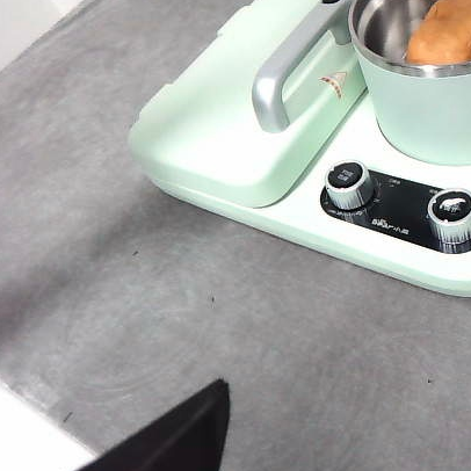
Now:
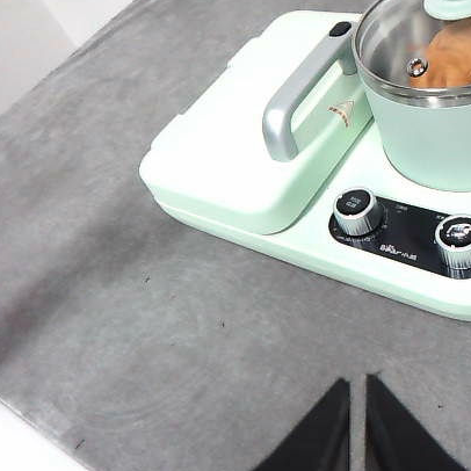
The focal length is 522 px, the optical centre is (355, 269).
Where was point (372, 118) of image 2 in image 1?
[366, 90]
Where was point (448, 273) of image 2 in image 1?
[440, 247]
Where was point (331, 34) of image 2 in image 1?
[323, 1]
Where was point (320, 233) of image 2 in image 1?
[311, 207]
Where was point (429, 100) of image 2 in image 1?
[425, 70]
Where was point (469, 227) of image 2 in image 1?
[462, 202]
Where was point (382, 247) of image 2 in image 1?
[374, 221]
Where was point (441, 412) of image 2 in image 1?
[431, 386]
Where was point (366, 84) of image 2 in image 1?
[360, 53]
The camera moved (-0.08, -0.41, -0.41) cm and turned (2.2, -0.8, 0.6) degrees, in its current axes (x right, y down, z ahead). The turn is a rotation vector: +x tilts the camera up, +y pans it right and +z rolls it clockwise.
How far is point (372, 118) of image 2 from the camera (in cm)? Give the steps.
In image 1: (366, 90)
Lens distortion: small
Without the rotation = (366, 90) rotated by (-2.2, 0.8, -0.6) degrees = (371, 112)
Shift in y = 112 − 118 = -6 px, too small to triangulate
Depth ≈ 45.6 cm
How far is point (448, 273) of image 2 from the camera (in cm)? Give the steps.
In image 1: (440, 247)
Lens distortion: small
Without the rotation = (440, 247) rotated by (-2.2, 0.8, -0.6) degrees = (447, 266)
Shift in y = 266 − 273 = -7 px, too small to triangulate
Depth ≈ 34.9 cm
